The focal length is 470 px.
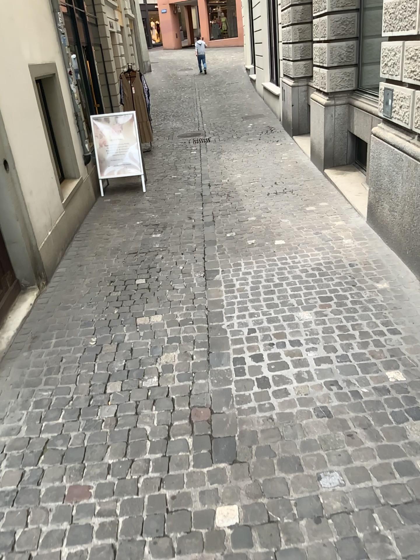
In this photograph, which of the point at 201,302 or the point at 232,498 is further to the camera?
the point at 201,302

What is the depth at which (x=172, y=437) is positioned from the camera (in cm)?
226

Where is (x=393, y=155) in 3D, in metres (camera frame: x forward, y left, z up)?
(3.78, -1.50, 0.96)

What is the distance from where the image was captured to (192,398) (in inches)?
99.1

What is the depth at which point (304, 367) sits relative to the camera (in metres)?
2.66

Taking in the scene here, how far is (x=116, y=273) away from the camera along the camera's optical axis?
13.6ft

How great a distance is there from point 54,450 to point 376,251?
3.04 meters

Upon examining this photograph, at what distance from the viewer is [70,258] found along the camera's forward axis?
181 inches

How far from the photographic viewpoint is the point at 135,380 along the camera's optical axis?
2.70m

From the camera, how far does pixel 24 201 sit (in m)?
3.66

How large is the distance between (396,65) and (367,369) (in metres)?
2.42

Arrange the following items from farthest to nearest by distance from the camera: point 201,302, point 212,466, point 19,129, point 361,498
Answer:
point 19,129, point 201,302, point 212,466, point 361,498

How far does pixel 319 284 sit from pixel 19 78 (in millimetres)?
3018

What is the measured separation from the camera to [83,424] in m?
2.38

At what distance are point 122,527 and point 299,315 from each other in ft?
5.97

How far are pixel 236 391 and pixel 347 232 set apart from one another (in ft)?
8.36

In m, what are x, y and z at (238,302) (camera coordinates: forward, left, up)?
(3.46, -0.22, -0.21)

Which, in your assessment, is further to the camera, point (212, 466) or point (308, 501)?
point (212, 466)

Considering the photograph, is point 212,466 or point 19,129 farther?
point 19,129

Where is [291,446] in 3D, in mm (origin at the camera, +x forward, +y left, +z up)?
(2133, -375, -790)

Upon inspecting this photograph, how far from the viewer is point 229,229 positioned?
4.88 m

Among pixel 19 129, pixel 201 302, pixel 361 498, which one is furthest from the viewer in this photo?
pixel 19 129

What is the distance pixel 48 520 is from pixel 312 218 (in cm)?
386
